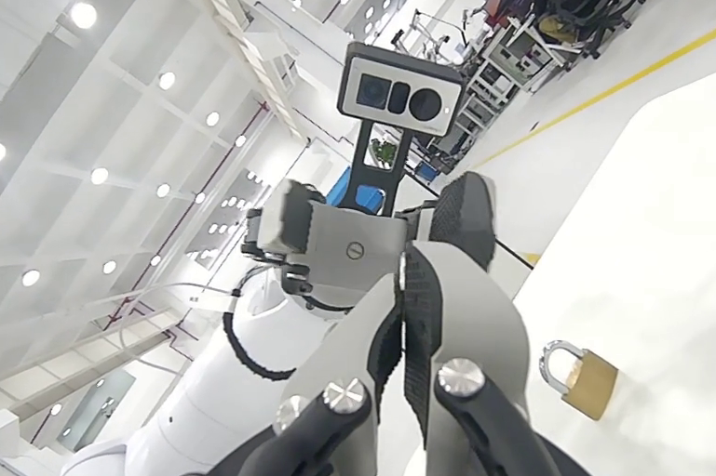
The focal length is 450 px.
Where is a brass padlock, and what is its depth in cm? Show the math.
Position in the image: (587, 377)
Edges: (562, 399), (591, 351)
Span in the image = √((591 − 562)² + (399 − 351)²) = 56 px
Actual span ≈ 4.3 cm
Distance = focal length × actual span / span in the image = 450 × 4.3 / 56 = 34.6 cm
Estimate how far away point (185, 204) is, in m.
5.963
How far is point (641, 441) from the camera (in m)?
0.284
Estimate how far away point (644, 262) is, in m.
0.394
